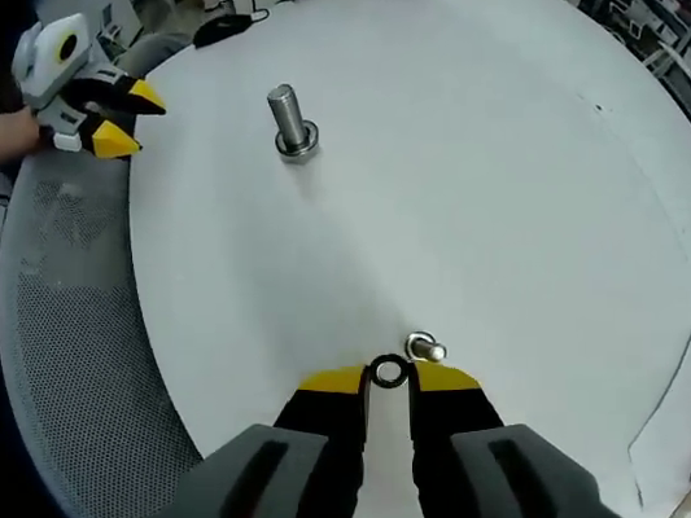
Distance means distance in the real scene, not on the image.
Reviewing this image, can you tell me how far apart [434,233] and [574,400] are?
188 mm

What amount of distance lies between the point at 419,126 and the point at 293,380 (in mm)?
231

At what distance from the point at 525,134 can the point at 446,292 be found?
0.183m

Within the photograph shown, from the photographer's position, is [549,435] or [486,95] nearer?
[549,435]

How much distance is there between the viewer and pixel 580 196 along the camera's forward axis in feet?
0.602

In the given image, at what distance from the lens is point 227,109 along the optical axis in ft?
0.828

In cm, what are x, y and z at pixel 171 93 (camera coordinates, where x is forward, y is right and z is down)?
(28.6, -26.5, -23.2)

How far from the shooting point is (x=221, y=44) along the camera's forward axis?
0.311m

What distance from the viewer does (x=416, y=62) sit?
245 millimetres

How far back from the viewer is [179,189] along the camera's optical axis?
9.00 inches

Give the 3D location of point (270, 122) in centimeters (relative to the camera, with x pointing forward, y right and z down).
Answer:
(23.7, -7.7, -13.1)

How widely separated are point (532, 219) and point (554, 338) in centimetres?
9.9

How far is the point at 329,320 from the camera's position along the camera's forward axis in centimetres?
18.3

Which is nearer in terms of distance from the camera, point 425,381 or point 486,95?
point 425,381

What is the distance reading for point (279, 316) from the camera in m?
0.187

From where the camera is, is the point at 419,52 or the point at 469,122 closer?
the point at 469,122

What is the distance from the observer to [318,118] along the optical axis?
231 millimetres
